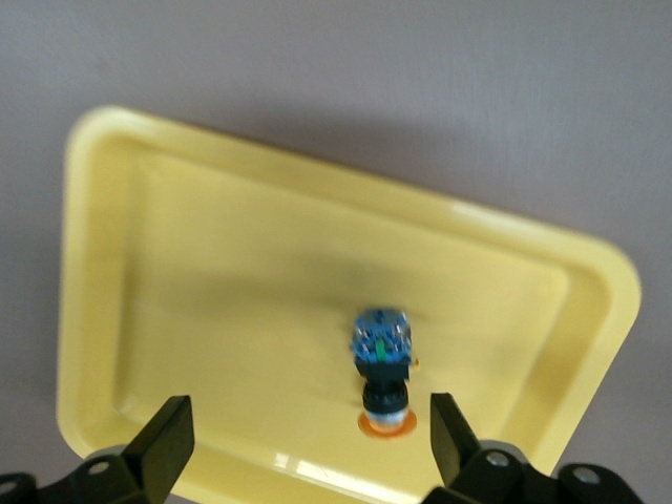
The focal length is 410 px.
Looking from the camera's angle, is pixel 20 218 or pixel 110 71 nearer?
pixel 110 71

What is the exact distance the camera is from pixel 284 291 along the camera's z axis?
0.273 m

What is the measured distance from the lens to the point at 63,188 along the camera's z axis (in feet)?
0.905

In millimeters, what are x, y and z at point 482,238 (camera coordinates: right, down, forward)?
(82, -8, 231)

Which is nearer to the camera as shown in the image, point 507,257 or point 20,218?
point 507,257

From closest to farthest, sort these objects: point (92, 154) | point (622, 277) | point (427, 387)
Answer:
point (622, 277)
point (92, 154)
point (427, 387)

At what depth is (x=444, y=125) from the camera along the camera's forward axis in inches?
8.96

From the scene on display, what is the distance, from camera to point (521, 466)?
0.101m

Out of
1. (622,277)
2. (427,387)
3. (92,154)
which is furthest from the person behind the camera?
(427,387)

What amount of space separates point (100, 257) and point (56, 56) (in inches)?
5.06

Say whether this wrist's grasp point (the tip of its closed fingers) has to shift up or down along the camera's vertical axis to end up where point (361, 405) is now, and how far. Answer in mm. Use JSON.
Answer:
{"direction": "down", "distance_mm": 49}

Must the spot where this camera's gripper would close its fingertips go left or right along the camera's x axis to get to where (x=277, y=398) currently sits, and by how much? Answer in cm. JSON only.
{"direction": "left", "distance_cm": 3.4}

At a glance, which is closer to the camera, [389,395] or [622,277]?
[622,277]

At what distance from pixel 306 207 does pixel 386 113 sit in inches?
2.89

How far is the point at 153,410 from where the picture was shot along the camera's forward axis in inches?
12.53

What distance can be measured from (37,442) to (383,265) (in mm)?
337

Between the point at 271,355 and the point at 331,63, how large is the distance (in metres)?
0.194

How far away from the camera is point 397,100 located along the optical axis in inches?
8.97

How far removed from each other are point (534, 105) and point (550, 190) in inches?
1.87

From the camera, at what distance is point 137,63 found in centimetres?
24.5

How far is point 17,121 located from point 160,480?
0.267 meters

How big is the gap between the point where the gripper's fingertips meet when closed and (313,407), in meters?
0.142

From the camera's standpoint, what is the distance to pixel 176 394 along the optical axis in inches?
12.21

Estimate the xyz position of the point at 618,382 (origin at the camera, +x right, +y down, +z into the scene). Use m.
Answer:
(0.177, 0.081, 0.253)

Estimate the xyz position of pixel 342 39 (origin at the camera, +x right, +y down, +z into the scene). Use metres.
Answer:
(0.002, -0.119, 0.223)

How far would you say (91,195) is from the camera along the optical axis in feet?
0.817

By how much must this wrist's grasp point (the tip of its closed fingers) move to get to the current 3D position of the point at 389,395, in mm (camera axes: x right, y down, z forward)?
(42, 28, 88)
